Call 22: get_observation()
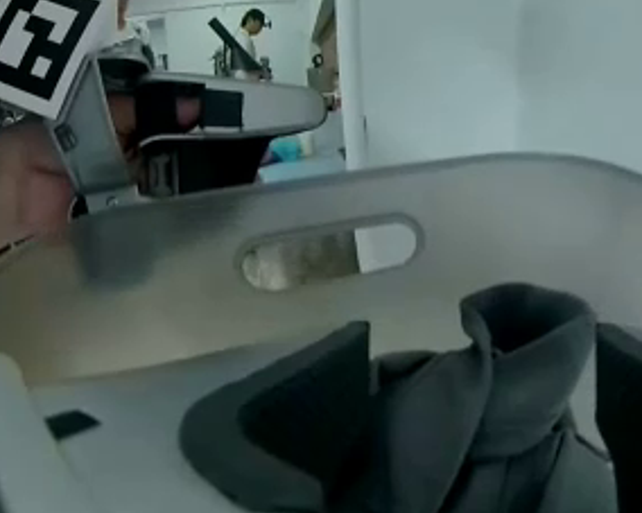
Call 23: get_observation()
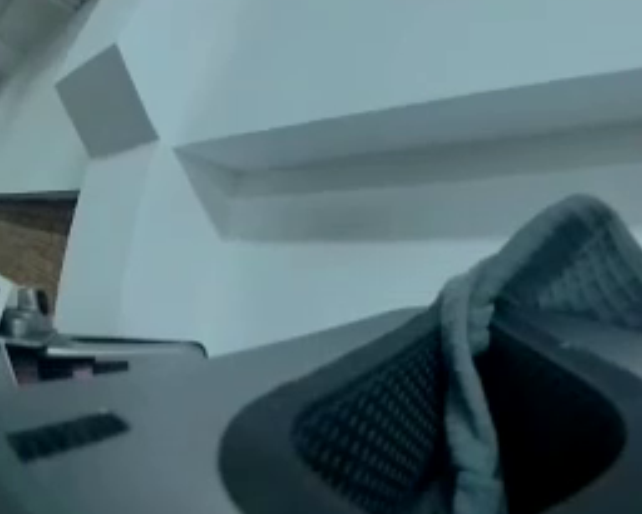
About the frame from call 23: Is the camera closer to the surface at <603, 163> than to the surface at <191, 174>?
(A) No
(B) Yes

(B) Yes

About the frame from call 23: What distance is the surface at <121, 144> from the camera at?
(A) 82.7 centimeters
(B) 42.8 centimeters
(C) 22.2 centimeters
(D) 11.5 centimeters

(A) 82.7 centimeters

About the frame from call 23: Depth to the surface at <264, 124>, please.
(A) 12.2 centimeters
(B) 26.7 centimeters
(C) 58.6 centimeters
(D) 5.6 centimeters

(C) 58.6 centimeters

